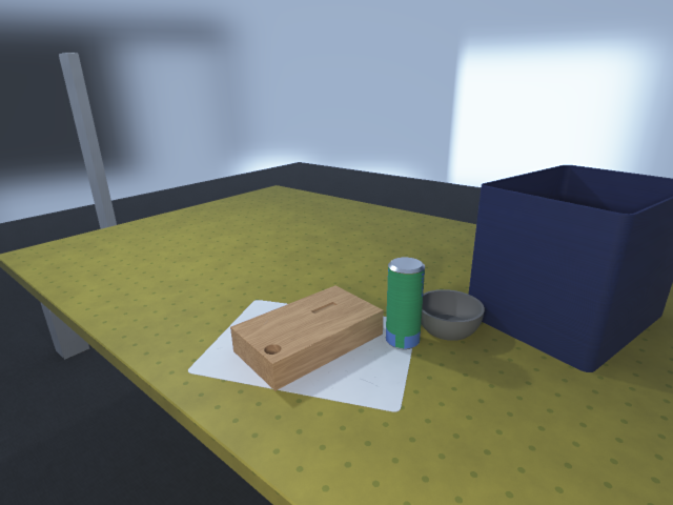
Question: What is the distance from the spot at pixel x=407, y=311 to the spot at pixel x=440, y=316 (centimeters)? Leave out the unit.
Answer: 13.7

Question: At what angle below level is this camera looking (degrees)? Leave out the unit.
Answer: 22

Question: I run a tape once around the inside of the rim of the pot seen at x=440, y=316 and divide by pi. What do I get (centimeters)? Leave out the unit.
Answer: 9.7

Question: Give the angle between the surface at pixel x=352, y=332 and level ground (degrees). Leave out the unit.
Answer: 90

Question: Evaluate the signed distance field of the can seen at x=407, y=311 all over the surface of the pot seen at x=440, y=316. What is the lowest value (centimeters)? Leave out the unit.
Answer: 0.9

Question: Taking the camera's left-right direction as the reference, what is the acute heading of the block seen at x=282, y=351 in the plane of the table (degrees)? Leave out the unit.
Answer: 40

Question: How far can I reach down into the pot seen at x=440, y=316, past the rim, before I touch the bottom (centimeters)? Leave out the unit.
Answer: 4.0

